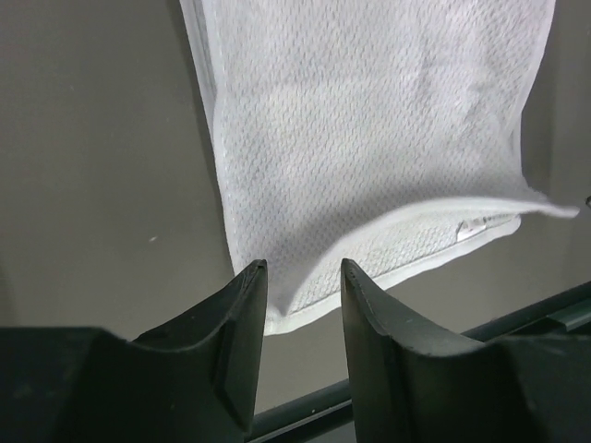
How far does the camera sit from the surface at (137, 146) in centimeters? A rough figure will do. Spell it out.
nineteen centimetres
How far does the camera sit from the surface at (471, 17) in centimeters? A rough figure will do. Spell it out.
twenty-four centimetres
How far does the camera sit from the surface at (304, 409) in centimeters? A rough figure will do. Spell it out.
twenty-eight centimetres
